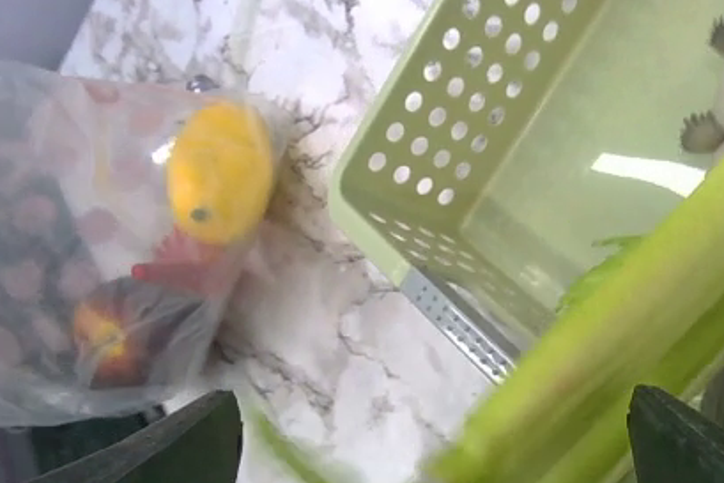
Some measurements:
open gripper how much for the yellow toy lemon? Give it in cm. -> 5.7 cm
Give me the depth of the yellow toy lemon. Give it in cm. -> 37.1 cm
